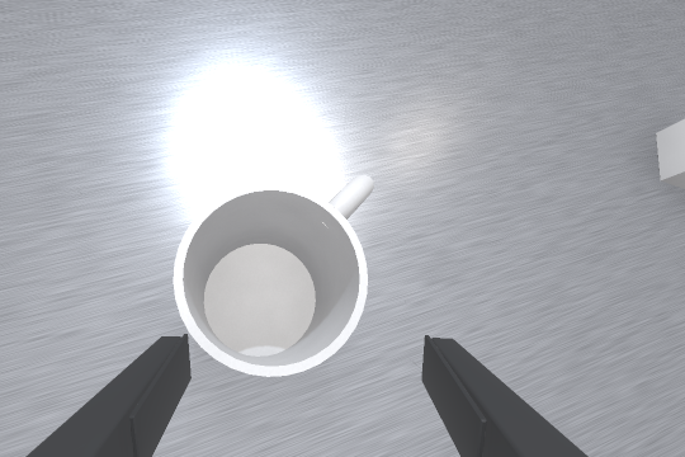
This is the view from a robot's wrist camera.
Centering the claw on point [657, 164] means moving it 0.27 meters right and 0.05 meters up.
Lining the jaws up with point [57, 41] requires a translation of 0.16 meters left and 0.13 meters up.
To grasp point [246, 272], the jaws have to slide left.
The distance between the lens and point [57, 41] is 0.22 meters.
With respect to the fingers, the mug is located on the left.
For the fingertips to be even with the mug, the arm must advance 0.09 meters.
